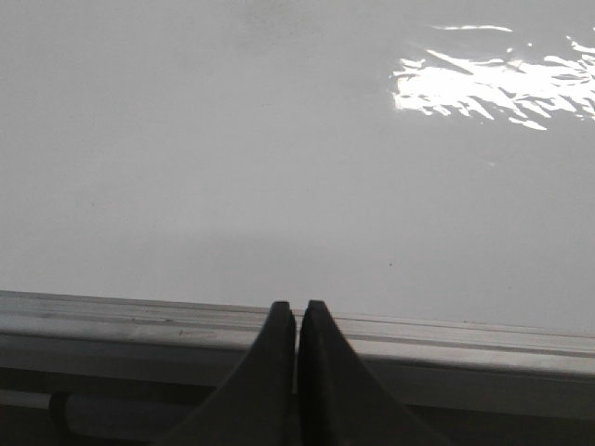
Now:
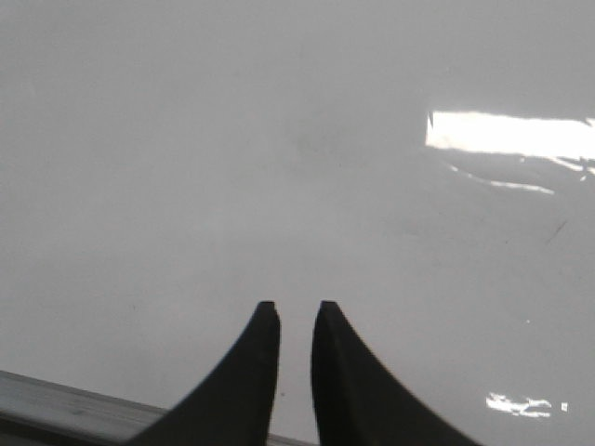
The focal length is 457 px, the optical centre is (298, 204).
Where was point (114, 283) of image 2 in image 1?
[67, 176]
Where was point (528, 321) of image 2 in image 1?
[497, 151]
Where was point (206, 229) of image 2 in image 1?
[158, 108]
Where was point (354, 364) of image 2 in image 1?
on the gripper
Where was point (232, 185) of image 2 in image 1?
[180, 60]
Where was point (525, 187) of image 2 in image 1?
[482, 22]
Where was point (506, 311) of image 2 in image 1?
[474, 146]
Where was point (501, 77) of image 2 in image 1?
out of view
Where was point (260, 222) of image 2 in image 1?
[214, 94]
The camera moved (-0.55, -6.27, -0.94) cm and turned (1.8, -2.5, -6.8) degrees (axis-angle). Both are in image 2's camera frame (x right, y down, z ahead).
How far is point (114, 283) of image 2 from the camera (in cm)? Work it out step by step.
In image 1: (67, 176)
Lens distortion: small
Corrected for the turn = (67, 176) rotated by (-1.8, 2.5, 6.8) degrees = (96, 165)
Disparity in y = 165 - 283 = -118 px
Pixels from centre = 165 - 204 = -39 px
Depth = (focal length · move down - pixels from centre · move ahead) / disparity = (457 · (-6.27) - (-39) · (-0.94)) / (-118) = (-2865.39 - 36.66) / (-118) = -2902.05 / (-118) = 24.6 cm
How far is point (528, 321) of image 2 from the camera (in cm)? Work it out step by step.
In image 1: (497, 151)
Lens distortion: small
Corrected for the turn = (497, 151) rotated by (-1.8, 2.5, 6.8) degrees = (525, 190)
Disparity in y = 190 - 321 = -131 px
Pixels from centre = 190 - 204 = -14 px
Depth = (focal length · move down - pixels from centre · move ahead) / disparity = (457 · (-6.27) - (-14) · (-0.94)) / (-131) = (-2865.39 - 13.16) / (-131) = -2878.55 / (-131) = 22.0 cm
